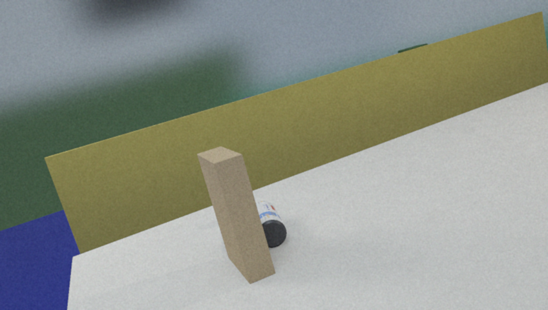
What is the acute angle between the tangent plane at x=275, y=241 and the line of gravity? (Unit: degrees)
1 degree.
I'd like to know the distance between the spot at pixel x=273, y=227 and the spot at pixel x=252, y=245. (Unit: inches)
4.5 inches.
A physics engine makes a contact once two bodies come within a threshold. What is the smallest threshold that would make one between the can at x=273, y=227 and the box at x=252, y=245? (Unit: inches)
0.5 inches.
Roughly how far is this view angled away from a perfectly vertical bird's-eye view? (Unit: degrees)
78 degrees.
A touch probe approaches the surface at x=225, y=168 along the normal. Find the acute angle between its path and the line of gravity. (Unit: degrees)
90 degrees.
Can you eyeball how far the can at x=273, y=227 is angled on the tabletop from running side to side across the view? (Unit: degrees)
81 degrees.
